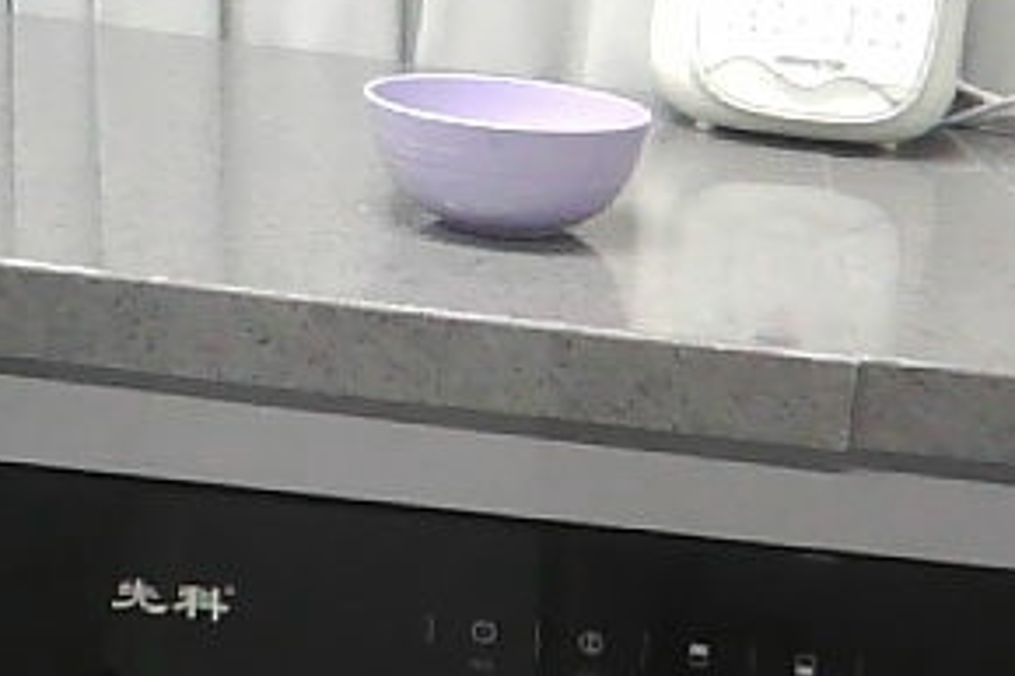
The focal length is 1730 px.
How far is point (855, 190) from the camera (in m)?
1.022
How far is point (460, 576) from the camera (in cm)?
75.7
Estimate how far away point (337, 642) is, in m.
0.770
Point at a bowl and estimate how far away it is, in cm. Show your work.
Position in the image: (509, 155)
Endpoints: (378, 146), (630, 166)
Size in pixels = √((630 − 378)² + (166 − 146)²) = 253 px
Actual size ≈ 11.4 cm
Distance from the camera = focal length × actual size / size in pixels = 1730 × 11.4 / 253 = 78.0 cm
